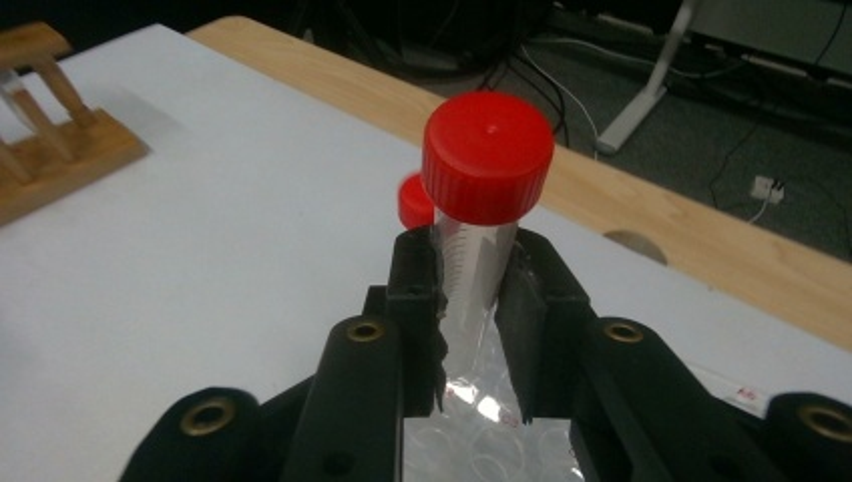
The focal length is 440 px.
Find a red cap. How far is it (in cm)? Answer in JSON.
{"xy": [489, 137], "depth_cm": 5.4}
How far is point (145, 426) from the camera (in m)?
0.215
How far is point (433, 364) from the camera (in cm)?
7.8
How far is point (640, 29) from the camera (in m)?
1.803
